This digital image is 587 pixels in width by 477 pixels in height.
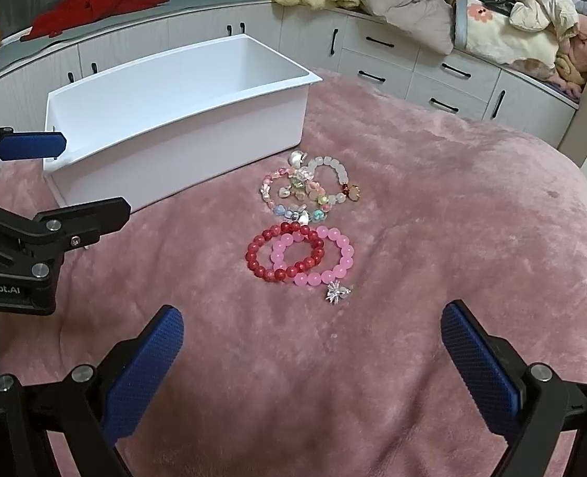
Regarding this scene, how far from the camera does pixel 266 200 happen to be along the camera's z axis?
1.089ft

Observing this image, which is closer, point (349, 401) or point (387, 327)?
point (349, 401)

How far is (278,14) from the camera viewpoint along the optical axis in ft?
4.25

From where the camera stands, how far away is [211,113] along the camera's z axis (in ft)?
0.92

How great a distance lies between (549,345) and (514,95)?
4.081 ft

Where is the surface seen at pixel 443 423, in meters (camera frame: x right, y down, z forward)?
(0.099, 0.129, 0.174)

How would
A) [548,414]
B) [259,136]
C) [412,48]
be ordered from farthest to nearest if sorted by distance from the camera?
1. [412,48]
2. [259,136]
3. [548,414]

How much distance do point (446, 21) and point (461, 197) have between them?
1.12 m

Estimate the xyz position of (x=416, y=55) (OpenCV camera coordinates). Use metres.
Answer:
(0.517, -0.770, 1.125)

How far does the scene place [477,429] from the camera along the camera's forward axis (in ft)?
0.53

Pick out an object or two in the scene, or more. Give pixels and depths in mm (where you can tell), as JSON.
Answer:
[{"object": "empty white bin", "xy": [188, 126], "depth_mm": 275}, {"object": "small silver charm", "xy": [338, 293], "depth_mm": 266}, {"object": "white bracelet", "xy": [328, 161]}, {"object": "red bracelet", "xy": [255, 256]}, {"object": "pink bracelet", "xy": [344, 256]}]

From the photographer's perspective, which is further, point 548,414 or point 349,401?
point 349,401

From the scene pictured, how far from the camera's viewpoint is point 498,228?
0.912 ft

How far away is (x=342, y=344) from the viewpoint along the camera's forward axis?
0.774 ft

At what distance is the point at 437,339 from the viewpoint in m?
0.23

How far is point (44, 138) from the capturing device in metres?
0.17

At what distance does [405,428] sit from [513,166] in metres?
0.34

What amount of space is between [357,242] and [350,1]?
1.28 meters
